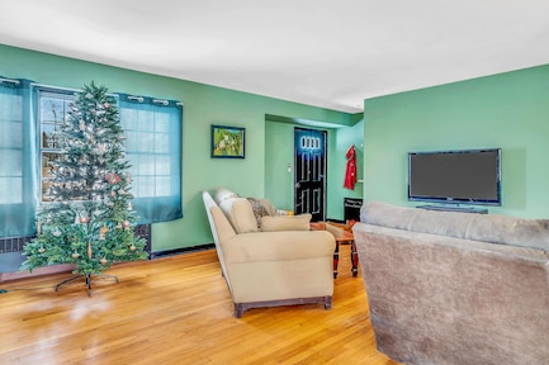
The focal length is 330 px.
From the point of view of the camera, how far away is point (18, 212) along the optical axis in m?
3.47

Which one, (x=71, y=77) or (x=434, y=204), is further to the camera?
(x=434, y=204)

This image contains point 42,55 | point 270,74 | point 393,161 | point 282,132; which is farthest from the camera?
point 282,132

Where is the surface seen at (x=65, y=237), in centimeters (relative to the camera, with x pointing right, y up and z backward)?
(-209, -55, -329)

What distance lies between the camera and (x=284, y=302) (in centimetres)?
283

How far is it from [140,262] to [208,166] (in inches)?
65.2

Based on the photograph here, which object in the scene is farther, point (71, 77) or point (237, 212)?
point (71, 77)

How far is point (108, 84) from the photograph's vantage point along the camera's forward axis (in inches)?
161

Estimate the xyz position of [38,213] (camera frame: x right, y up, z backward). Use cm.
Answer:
(-234, -31, -327)

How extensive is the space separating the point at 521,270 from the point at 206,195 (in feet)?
10.4

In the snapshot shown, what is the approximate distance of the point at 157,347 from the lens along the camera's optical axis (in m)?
2.26

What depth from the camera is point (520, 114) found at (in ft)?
13.9

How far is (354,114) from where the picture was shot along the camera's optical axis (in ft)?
24.3

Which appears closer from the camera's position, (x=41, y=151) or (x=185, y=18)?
(x=185, y=18)

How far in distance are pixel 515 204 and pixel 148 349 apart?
14.8 ft

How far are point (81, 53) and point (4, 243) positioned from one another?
2201 mm

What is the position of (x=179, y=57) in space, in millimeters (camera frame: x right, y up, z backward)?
(-1105, 1450, -3815)

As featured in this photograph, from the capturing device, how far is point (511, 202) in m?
4.31

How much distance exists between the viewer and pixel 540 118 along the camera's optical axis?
13.3 ft

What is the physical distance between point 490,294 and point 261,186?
4479 millimetres

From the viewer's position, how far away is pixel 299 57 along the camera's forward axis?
12.6ft

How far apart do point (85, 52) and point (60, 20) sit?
2.68 feet

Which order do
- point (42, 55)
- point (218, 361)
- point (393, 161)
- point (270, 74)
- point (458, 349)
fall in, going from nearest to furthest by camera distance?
point (458, 349), point (218, 361), point (42, 55), point (270, 74), point (393, 161)
